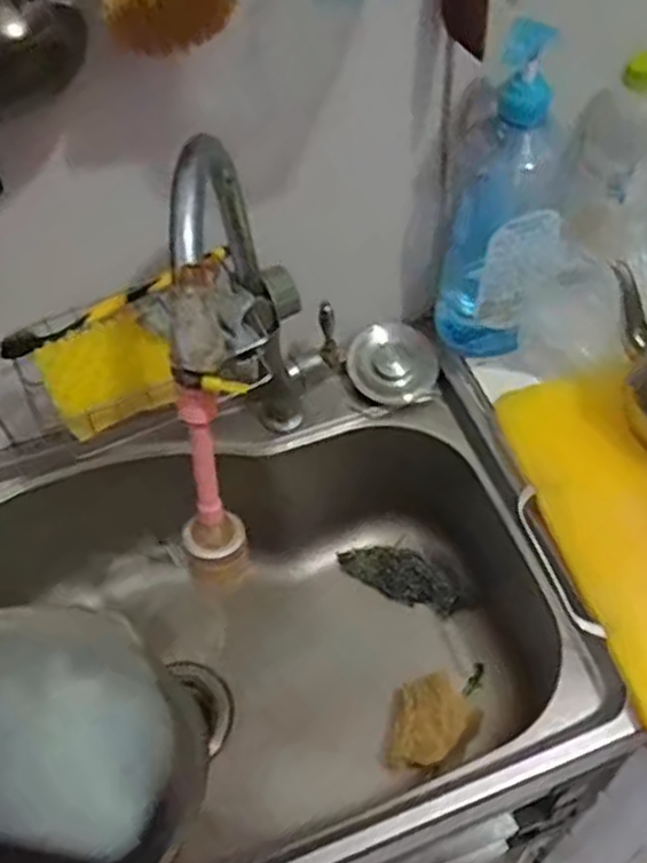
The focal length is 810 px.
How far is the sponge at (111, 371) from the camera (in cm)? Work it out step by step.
Edge pixels: (47, 399), (166, 340)
Real size ≈ 9.4 cm
Apparent size = √((166 - 47)² + (399 - 340)²) = 133 px
Depth = focal length · real size / apparent size = 810 · 9.4 / 133 = 57.2 cm
